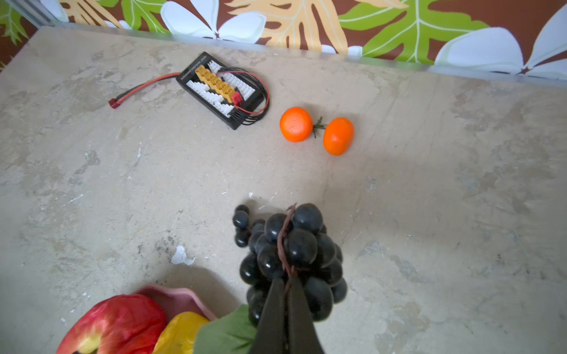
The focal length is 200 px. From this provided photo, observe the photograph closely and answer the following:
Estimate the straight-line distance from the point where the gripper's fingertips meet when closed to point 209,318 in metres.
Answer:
0.150

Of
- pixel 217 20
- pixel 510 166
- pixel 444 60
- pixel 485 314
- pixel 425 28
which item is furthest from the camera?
pixel 217 20

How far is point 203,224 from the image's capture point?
0.842ft

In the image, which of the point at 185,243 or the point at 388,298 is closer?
the point at 388,298

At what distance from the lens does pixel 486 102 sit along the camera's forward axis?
26.2 centimetres

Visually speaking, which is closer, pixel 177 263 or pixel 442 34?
pixel 177 263

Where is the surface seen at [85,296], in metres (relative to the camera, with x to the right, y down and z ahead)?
(-0.245, 0.138, 0.247)

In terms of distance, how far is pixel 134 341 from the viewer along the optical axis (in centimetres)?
16.8

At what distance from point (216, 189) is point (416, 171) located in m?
0.256

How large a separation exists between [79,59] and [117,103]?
17.7 cm

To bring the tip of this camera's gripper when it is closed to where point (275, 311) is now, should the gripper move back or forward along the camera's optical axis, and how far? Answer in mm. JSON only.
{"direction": "back", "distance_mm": 24}

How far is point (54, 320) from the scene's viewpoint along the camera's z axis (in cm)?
24.2

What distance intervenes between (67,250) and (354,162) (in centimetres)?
40.1

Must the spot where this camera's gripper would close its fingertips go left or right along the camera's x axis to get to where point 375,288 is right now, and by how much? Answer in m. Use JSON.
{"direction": "right", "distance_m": 0.098}

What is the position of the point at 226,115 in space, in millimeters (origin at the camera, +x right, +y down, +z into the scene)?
(-81, -82, 287)

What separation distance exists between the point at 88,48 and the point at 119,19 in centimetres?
9.0

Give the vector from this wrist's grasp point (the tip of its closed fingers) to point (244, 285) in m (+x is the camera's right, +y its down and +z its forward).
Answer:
(-0.044, 0.065, 0.132)

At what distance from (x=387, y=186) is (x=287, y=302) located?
20.7 cm

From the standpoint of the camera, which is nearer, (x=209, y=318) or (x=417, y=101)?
(x=209, y=318)

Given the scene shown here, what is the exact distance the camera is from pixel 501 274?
20.0 centimetres

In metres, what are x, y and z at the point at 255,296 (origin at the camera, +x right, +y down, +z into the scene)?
(-0.013, 0.056, 0.101)

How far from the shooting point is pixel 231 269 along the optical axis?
0.770 feet

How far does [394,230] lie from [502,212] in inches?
4.59

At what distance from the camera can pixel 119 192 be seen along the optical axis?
0.946ft

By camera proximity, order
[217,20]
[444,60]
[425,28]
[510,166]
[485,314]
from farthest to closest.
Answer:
[217,20] → [444,60] → [425,28] → [510,166] → [485,314]

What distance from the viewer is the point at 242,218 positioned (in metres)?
0.232

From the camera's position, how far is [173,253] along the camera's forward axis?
0.249 metres
